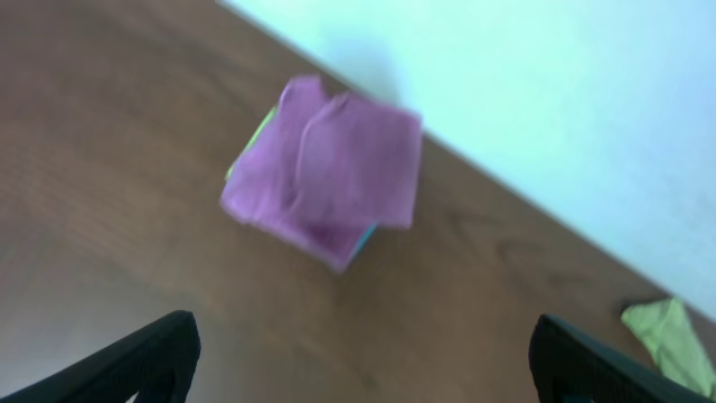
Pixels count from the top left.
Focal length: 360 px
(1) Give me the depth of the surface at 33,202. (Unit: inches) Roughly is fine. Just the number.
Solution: 14
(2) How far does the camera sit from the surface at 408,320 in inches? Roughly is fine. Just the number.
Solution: 18
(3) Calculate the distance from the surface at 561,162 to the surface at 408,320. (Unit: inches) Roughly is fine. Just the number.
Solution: 13
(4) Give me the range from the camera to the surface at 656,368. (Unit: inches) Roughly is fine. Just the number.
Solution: 23
